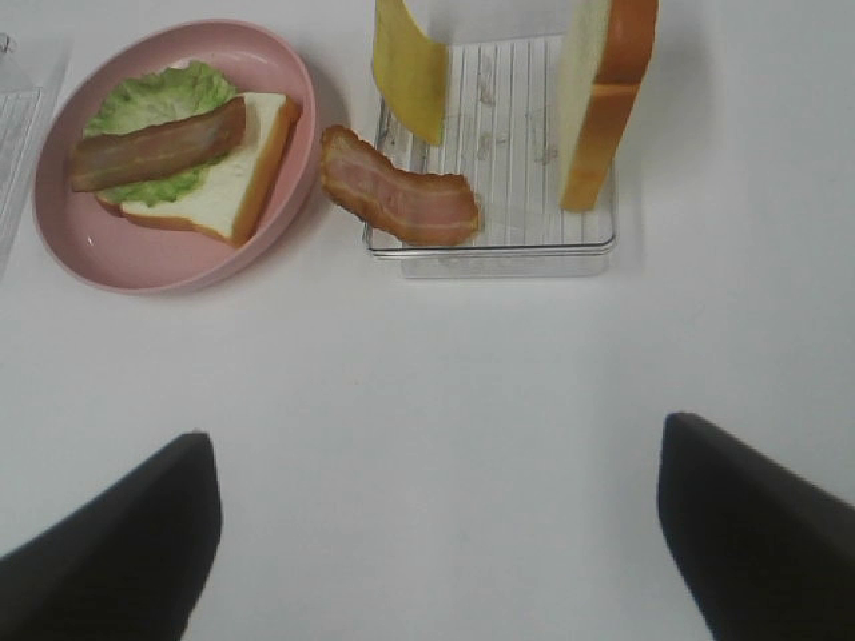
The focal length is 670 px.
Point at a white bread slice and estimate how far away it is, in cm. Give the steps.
Pixel: (223, 207)
Edges: (176, 229), (297, 120)
Apparent size = √((297 - 176)² + (229 - 120)²) = 163 px
Physical size ≈ 10.9 cm
Depth = focal length · physical size / apparent size = 670 · 10.9 / 163 = 44.8 cm
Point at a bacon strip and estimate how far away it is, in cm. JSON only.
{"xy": [422, 207], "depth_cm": 39.8}
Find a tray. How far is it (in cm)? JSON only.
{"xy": [500, 143], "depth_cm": 42.3}
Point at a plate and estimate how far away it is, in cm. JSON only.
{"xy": [116, 254], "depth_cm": 45.2}
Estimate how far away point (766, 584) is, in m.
0.088
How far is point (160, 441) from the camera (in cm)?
40.1
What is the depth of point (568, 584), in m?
0.325
